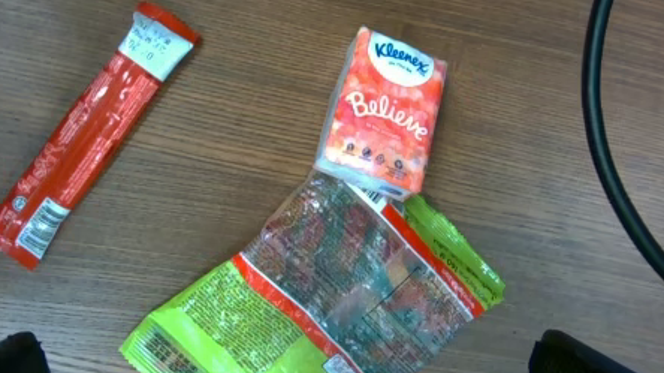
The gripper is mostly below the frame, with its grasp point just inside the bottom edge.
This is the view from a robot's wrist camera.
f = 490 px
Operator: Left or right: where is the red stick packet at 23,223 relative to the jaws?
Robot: The red stick packet at 23,223? left.
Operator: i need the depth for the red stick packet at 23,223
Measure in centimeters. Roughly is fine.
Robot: It's roughly 25 centimeters from the lens.
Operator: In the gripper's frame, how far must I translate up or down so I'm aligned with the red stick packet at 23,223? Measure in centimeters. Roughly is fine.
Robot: It's 6 centimeters down.
